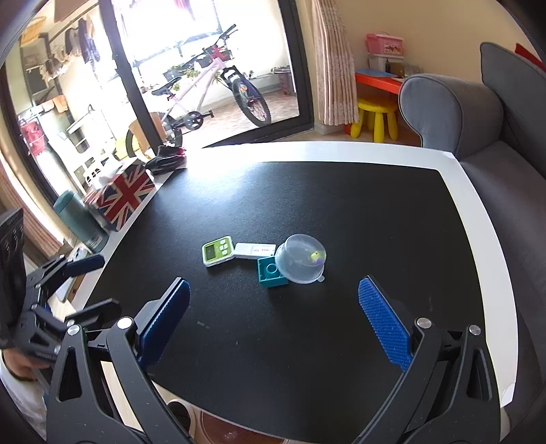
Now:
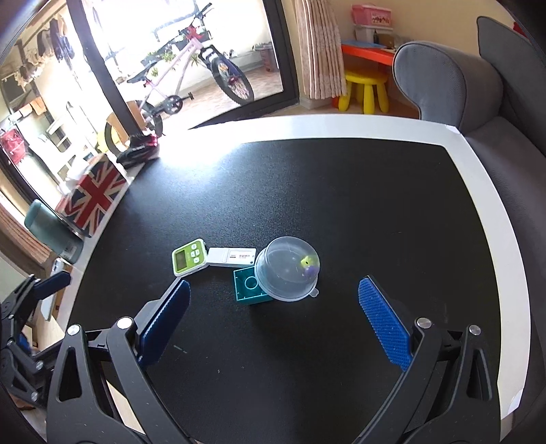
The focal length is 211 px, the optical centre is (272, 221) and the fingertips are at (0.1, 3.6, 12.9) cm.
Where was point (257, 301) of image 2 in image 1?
[275, 284]
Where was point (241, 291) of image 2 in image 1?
[263, 275]
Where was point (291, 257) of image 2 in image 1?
[304, 249]
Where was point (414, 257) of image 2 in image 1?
[404, 258]
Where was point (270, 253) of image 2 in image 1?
[288, 246]
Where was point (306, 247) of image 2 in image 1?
[316, 244]
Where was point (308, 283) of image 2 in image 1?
[316, 270]
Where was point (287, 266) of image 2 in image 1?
[301, 256]
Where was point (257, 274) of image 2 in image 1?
[277, 261]
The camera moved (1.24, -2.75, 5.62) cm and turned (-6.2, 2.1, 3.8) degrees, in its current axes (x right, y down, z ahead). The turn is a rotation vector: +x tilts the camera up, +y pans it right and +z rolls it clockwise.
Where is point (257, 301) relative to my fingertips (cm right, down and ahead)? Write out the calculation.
In image 1: (275, 284)
Lens distortion: small
With the camera's turn undone = (275, 284) rotated by (6.2, -2.1, -3.8) degrees = (271, 260)
Shift in y = 260 - 301 = -41 px
Pixels from centre = 260 - 221 = 39 px
Depth = (focal length * move down - pixels from centre * move ahead) / shift = (211 * (-2.75) - 39 * 5.62) / (-41) = (-580.25 - 219.18) / (-41) = -799.43 / (-41) = 19.5 cm
Right of the camera: about -1.5 cm
Down from the camera: about 7.9 cm
Offset = (right, down, depth) - fingertips = (-1.5, 7.9, 19.5) - (0.1, 3.6, 12.9) = (-1.6, 4.3, 6.6) cm
Between the fingers? no
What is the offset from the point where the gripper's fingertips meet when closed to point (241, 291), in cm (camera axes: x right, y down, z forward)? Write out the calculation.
In image 1: (263, 275)
Lens distortion: small
With the camera's turn undone = (263, 275) rotated by (6.2, -2.1, -3.8) degrees = (258, 252)
Shift in y = 252 - 291 = -39 px
Pixels from centre = 252 - 221 = 31 px
Depth = (focal length * move down - pixels from centre * move ahead) / shift = (211 * (-2.75) - 31 * 5.62) / (-39) = (-580.25 - 174.22) / (-39) = -754.47 / (-39) = 19.3 cm
Right of the camera: about -3.0 cm
Down from the camera: about 6.8 cm
Offset = (right, down, depth) - fingertips = (-3.0, 6.8, 19.3) - (0.1, 3.6, 12.9) = (-3.1, 3.2, 6.4) cm
Between the fingers? no
